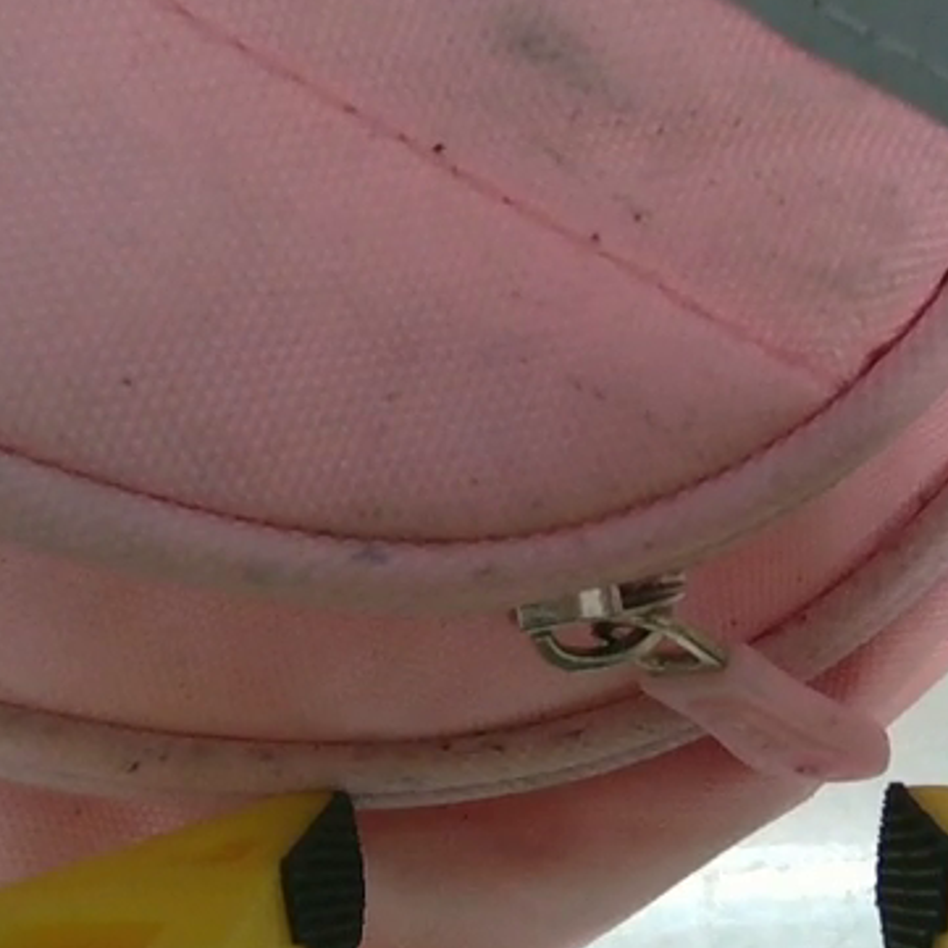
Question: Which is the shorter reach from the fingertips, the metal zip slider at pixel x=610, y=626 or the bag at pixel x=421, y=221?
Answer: The metal zip slider.

